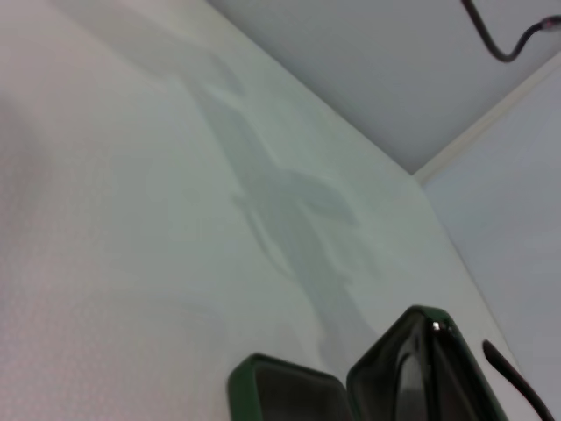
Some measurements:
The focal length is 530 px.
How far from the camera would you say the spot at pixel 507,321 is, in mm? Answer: Looks like 556 millimetres.
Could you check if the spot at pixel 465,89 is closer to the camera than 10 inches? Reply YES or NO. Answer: NO
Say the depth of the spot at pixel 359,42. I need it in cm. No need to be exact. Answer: Maybe 62 centimetres.
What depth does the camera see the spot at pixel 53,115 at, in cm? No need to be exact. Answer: Somewhere near 25 centimetres.
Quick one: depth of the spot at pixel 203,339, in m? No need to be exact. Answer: 0.23 metres, roughly.
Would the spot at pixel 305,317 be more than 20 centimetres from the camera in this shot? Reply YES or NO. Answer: YES
